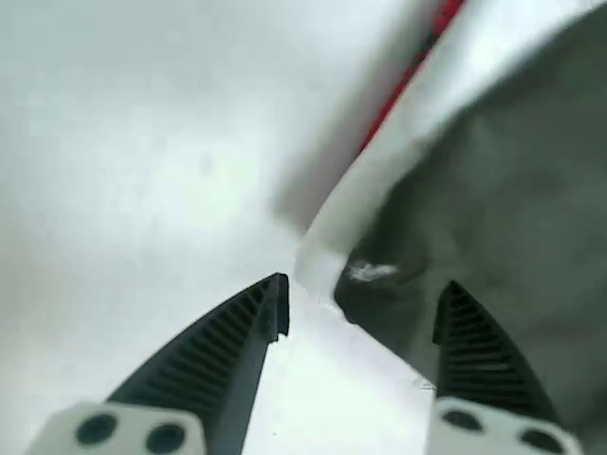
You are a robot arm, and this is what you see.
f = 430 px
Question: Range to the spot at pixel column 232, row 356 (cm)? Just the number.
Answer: 9.6

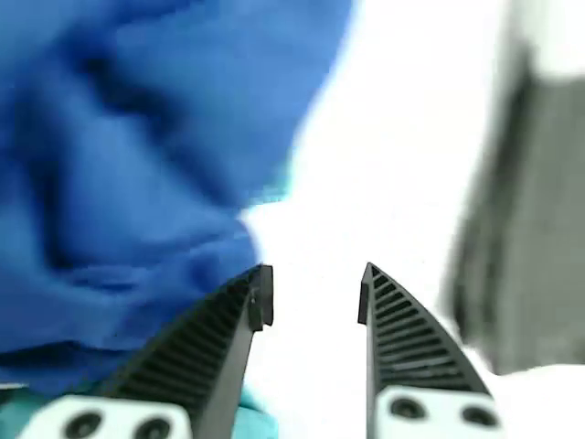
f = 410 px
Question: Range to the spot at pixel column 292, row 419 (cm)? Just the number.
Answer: 20.5

